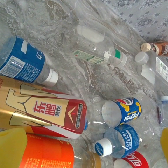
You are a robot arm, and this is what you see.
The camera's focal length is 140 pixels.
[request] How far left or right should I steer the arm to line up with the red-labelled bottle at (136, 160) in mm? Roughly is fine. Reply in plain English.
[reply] Seen from the wrist camera, the red-labelled bottle at (136, 160) is offset from the fingertips by 94 millimetres right.
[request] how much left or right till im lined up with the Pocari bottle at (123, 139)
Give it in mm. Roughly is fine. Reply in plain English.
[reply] Measured sideways from the fingers, the position of the Pocari bottle at (123, 139) is 60 millimetres right.
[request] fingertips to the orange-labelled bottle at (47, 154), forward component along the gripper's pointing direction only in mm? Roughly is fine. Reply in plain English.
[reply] Counting only the direction the gripper points, the orange-labelled bottle at (47, 154) is ahead of the jaw tips by 49 millimetres.
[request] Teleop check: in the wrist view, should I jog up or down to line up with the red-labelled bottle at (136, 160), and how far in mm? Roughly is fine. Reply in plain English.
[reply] Aligning the fingers with the red-labelled bottle at (136, 160), as seen in the wrist camera, takes a vertical move of 202 millimetres down.
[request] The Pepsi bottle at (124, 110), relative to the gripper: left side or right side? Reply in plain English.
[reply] To line up with the Pepsi bottle at (124, 110), the gripper must shift right.
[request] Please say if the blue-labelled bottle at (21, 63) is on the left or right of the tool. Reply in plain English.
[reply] The blue-labelled bottle at (21, 63) is positioned to the gripper's left.
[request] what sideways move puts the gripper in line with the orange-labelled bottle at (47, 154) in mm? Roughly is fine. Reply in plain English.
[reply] The horizontal offset in the image from the tool tip to the orange-labelled bottle at (47, 154) is 58 millimetres left.
